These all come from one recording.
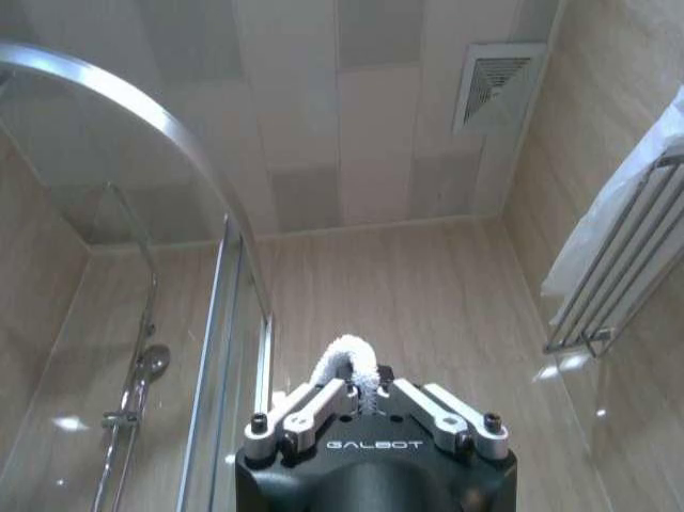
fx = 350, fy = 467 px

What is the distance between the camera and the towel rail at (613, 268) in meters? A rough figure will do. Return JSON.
{"estimate_m": 0.8}
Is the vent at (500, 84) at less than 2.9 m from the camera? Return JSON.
{"estimate": true}
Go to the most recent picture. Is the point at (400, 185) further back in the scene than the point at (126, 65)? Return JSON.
{"estimate": true}
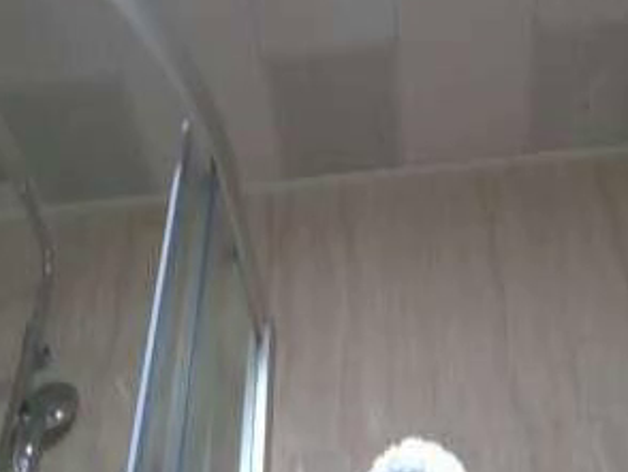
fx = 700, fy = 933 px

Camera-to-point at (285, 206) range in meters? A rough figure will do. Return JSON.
{"estimate_m": 1.6}
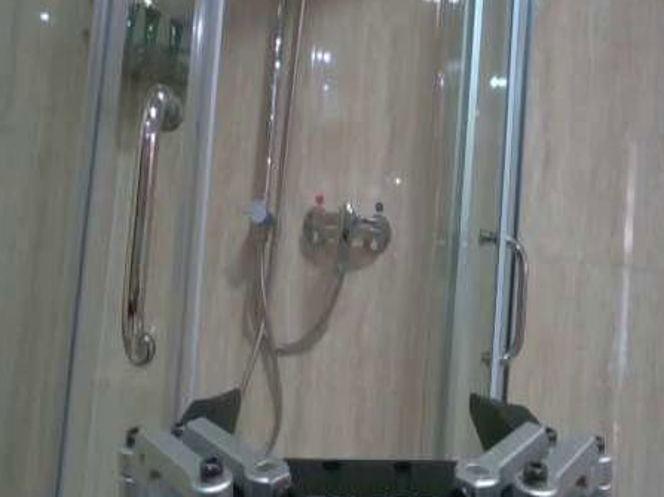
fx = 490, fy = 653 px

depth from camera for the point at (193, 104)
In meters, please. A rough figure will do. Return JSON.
{"estimate_m": 0.4}
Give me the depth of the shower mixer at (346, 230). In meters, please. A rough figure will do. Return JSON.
{"estimate_m": 1.1}
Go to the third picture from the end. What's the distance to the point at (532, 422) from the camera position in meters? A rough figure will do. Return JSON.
{"estimate_m": 1.1}
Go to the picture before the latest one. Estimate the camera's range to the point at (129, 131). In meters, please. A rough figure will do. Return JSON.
{"estimate_m": 1.5}
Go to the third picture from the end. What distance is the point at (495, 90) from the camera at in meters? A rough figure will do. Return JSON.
{"estimate_m": 1.2}
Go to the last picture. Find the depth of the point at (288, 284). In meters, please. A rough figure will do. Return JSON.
{"estimate_m": 1.1}
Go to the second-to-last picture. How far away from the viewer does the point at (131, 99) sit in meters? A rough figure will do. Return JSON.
{"estimate_m": 1.5}
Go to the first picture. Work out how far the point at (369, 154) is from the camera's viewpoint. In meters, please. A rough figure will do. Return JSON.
{"estimate_m": 1.3}
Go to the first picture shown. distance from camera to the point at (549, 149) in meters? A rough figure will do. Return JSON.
{"estimate_m": 1.2}
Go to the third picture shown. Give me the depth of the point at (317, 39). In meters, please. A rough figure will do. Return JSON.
{"estimate_m": 1.2}
